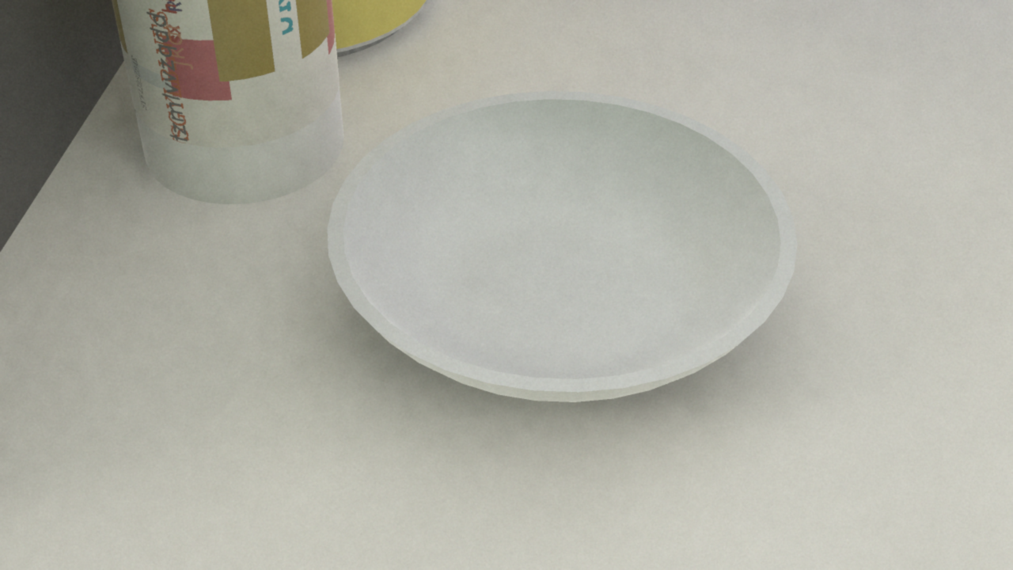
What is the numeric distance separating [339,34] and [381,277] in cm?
9.0

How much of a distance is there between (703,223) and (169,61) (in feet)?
0.363

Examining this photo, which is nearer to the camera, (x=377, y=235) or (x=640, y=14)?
(x=377, y=235)

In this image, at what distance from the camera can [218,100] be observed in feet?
0.954

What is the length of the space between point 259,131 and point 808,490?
0.432ft

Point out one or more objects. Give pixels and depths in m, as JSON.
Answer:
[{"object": "bowl", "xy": [562, 245], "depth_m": 0.292}]

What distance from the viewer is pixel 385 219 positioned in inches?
11.24

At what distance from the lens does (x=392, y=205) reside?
0.288 metres

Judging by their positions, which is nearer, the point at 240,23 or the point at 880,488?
the point at 880,488

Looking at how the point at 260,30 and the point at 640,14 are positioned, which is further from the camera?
the point at 640,14

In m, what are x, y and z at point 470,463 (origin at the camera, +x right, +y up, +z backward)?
(-0.006, -0.031, -0.255)

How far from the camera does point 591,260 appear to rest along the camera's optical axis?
0.948ft

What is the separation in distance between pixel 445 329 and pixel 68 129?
0.108 meters

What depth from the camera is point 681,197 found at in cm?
29.5

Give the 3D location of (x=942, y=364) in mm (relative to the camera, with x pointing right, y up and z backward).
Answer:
(82, -15, -273)

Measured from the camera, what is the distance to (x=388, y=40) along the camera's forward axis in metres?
0.356

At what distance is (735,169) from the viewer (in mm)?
288

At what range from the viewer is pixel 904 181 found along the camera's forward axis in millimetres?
315
